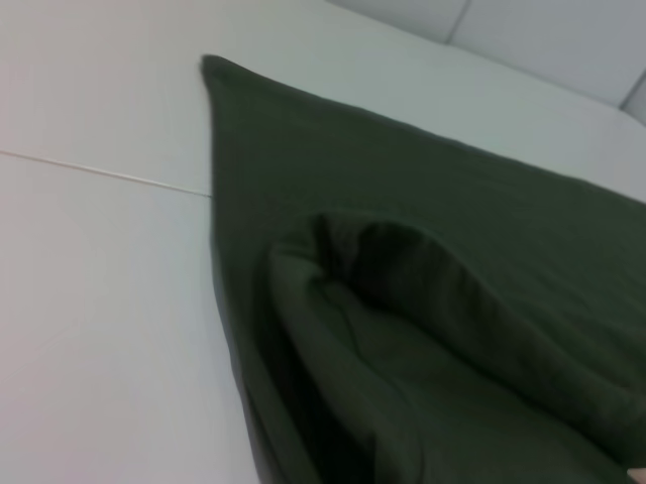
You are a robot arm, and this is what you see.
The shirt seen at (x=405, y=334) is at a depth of 26.9cm.
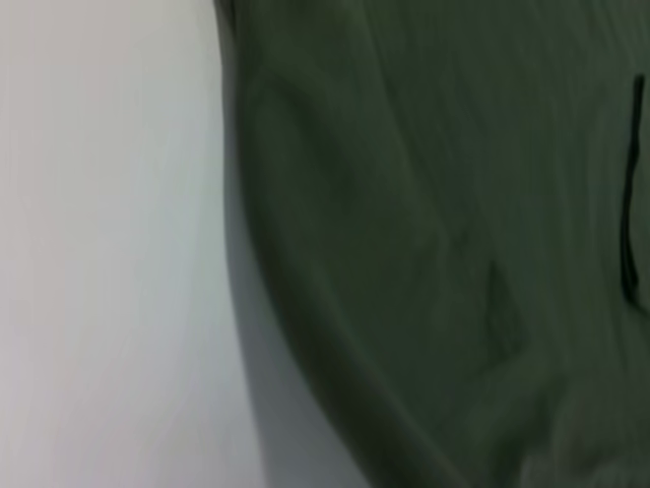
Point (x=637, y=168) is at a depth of 42.3cm.
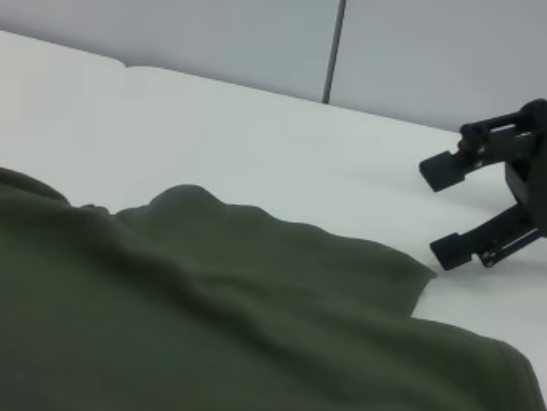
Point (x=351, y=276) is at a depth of 53.4cm.
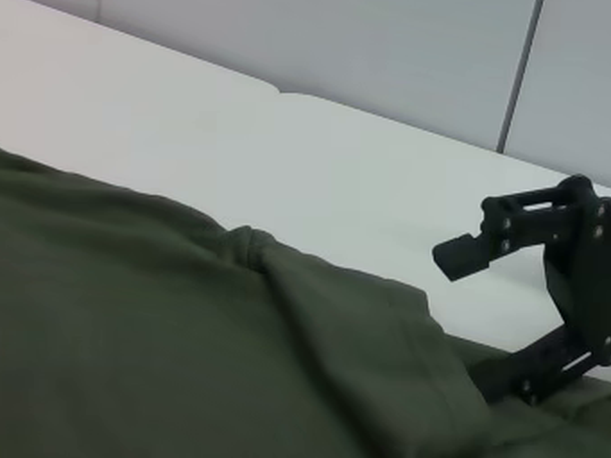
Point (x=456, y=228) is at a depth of 65.6cm.
